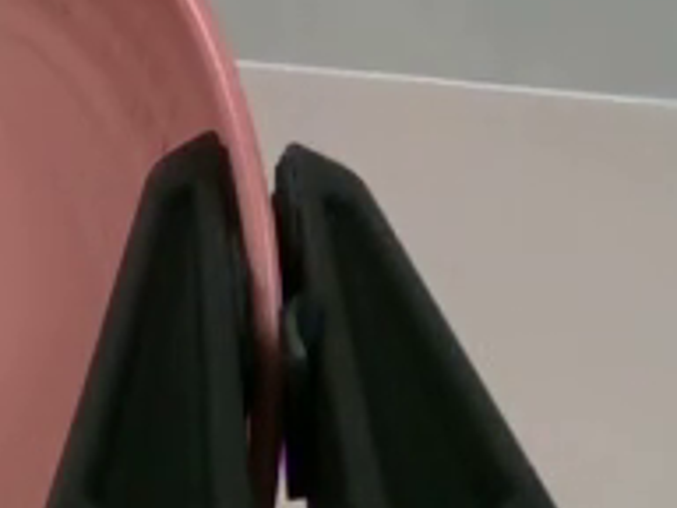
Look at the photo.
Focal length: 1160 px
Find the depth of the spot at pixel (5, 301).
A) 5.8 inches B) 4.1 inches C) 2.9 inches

A

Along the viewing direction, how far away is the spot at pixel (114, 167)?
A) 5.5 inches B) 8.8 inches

A

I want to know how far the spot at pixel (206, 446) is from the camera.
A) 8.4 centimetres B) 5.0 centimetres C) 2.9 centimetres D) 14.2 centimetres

A

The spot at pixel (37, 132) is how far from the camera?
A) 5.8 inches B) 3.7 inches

A

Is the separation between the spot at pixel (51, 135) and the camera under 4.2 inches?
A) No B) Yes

A

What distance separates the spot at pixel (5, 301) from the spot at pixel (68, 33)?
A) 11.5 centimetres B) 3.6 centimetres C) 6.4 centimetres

B

